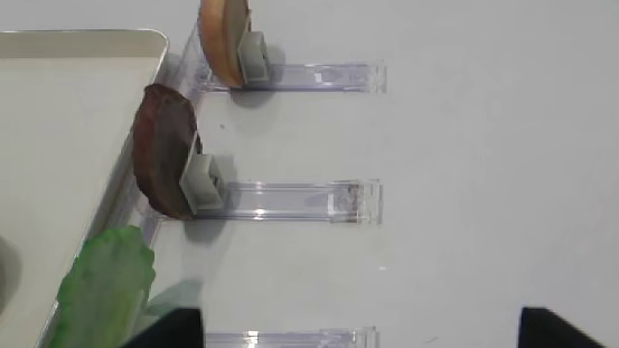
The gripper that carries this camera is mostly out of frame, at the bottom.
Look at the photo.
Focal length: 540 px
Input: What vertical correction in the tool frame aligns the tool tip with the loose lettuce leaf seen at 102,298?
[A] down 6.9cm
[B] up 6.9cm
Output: A
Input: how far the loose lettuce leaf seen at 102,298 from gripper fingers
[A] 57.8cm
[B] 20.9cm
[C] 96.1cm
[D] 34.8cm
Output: B
